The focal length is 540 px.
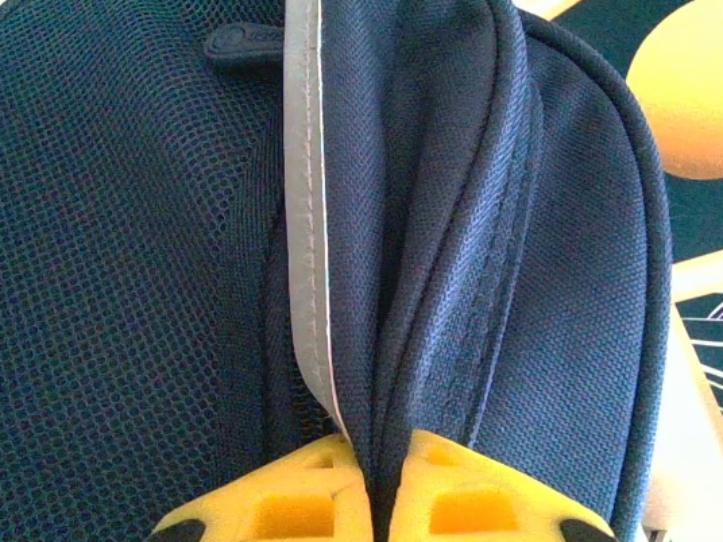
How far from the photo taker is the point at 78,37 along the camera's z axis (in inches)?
5.16

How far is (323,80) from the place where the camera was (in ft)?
0.32

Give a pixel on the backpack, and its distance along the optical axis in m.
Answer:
(136, 212), 0.118 m

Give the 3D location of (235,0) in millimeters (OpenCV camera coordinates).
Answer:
(-31, -66, 129)

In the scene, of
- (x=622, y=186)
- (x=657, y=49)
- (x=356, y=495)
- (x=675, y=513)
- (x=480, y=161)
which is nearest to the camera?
(x=356, y=495)

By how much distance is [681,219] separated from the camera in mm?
573

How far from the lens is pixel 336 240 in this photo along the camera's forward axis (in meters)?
0.09

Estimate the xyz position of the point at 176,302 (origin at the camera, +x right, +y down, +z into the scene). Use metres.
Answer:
(-0.038, 0.007, 0.110)

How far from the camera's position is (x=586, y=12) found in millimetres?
579

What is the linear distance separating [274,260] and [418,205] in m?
0.03

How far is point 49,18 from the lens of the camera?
0.13 m

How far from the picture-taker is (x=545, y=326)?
104mm

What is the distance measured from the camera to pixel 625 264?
0.11 m

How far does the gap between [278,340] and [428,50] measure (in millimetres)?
64

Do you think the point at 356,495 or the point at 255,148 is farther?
the point at 255,148

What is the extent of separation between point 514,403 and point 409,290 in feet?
0.10

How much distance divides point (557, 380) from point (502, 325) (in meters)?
0.01

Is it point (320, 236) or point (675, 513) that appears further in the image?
point (675, 513)
